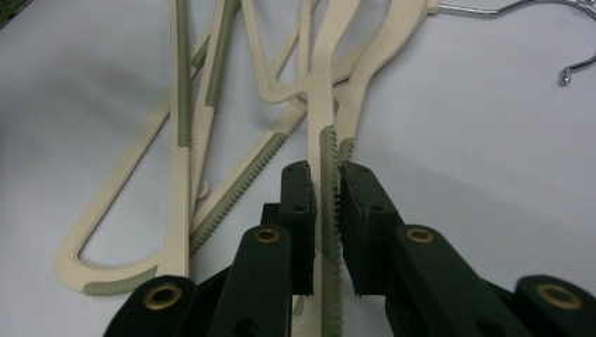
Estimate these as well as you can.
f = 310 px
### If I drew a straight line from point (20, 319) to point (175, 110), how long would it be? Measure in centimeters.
about 12.6 cm

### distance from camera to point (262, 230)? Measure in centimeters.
about 7.1 cm

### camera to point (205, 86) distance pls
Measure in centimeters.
about 17.4 cm

